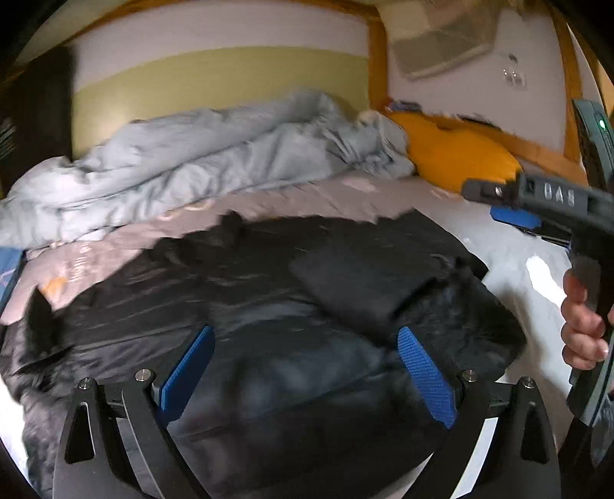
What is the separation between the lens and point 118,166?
44.7 cm

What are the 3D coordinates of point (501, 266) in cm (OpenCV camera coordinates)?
(33.6, 1.4, 30.5)

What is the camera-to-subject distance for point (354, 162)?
79.5 centimetres

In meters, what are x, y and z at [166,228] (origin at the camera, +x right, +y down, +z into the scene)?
(-0.326, -0.071, 0.479)

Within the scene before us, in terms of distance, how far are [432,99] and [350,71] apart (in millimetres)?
441

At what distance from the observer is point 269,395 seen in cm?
13.7

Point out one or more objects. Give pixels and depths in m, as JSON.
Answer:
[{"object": "crumpled light blue duvet", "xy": [215, 161], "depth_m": 0.562}, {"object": "grey sheet", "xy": [307, 199], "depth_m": 0.567}, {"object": "large black padded jacket", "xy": [246, 307], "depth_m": 0.255}, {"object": "orange pillow", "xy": [457, 153], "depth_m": 0.582}]

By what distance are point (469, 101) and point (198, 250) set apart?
1119 millimetres

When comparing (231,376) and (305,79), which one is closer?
(231,376)

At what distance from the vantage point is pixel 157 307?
261 millimetres

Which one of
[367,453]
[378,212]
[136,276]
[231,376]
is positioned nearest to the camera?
[367,453]

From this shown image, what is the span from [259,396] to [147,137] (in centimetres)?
68.8

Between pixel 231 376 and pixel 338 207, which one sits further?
pixel 338 207

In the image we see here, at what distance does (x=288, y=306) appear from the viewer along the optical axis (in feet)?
0.836

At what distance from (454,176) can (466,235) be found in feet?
1.123

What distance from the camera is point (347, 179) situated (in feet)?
2.321

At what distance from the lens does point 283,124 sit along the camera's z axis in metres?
0.665

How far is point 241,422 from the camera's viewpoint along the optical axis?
119 millimetres
